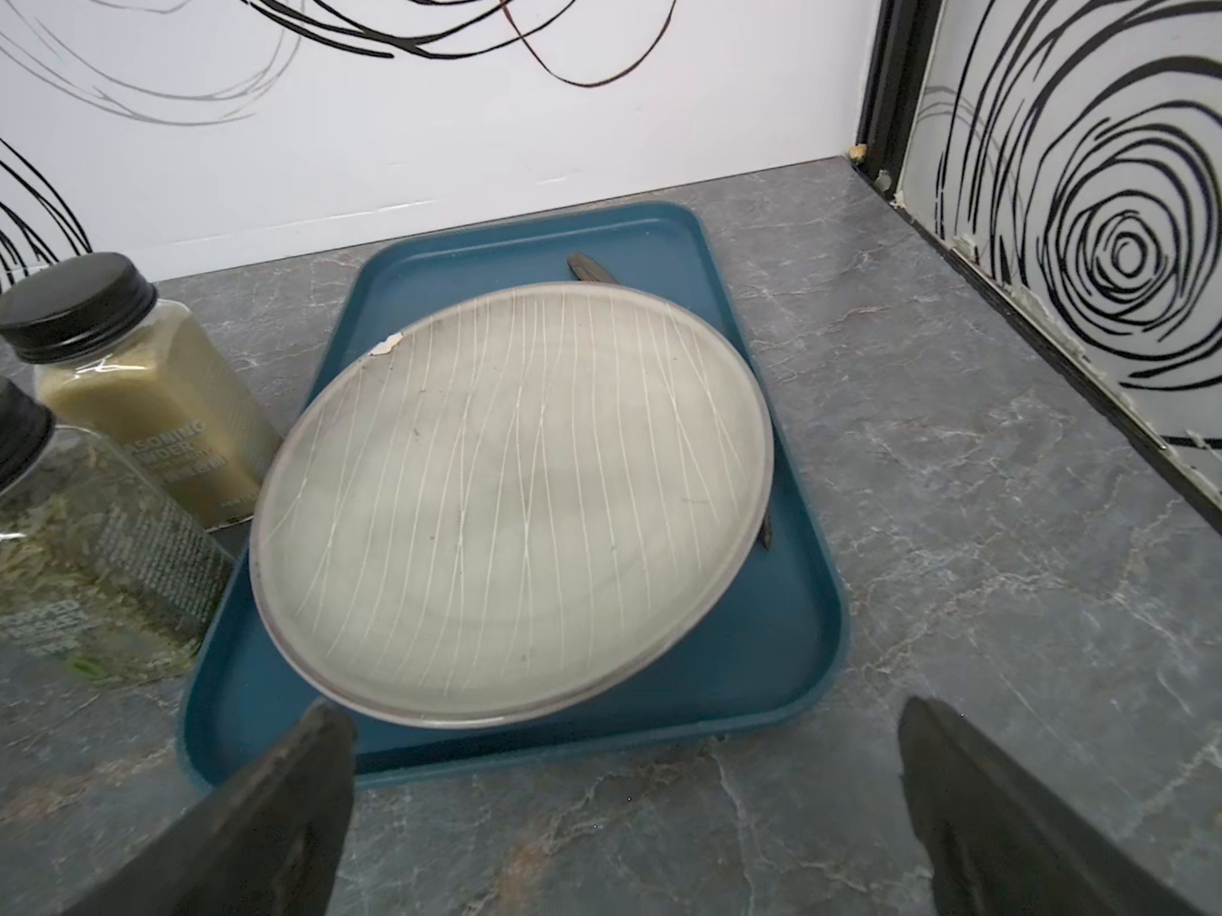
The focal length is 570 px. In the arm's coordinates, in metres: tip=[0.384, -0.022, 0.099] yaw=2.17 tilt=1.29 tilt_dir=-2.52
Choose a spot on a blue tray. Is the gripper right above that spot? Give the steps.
Blue tray: at (753, 665)
Spot straight below the gripper: (652, 864)
Gap right in the picture ≈ 0.035 m
Gap up in the picture ≈ 0.048 m
Picture right, in the arm's axes = (cos(yaw), sin(yaw)) = (cos(2.17), sin(2.17)) = (-0.564, 0.826)
Picture up, in the arm's axes = (-sin(yaw), cos(yaw)) = (-0.826, -0.564)
Move = gap right · picture right + gap up · picture up = 0.035 · (-0.564, 0.826) + 0.048 · (-0.826, -0.564) = (-0.059, 0.002) m
Target = tip + move = (0.384, -0.022) + (-0.059, 0.002) = (0.325, -0.020) m
Length of the move = √((-0.059)² + 0.002²) = 0.059 m
Lined up (within 0.02 m)? 0.059 ≥ 0.02, so no
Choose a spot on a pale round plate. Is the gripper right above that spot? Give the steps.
Pale round plate: at (511, 506)
Spot straight below the gripper: (652, 864)
Gap right in the picture ≈ -0.053 m
Gap up in the picture ≈ 0.107 m
Picture right, in the arm's axes = (cos(yaw), sin(yaw)) = (cos(2.17), sin(2.17)) = (-0.564, 0.826)
Picture up, in the arm's axes = (-sin(yaw), cos(yaw)) = (-0.826, -0.564)
Move = gap right · picture right + gap up · picture up = -0.053 · (-0.564, 0.826) + 0.107 · (-0.826, -0.564) = (-0.058, -0.104) m
Target = tip + move = (0.384, -0.022) + (-0.058, -0.104) = (0.326, -0.126) m
Length of the move = √((-0.058)² + (-0.104)²) = 0.119 m
Lined up (within 0.02 m)? 0.119 ≥ 0.02, so no
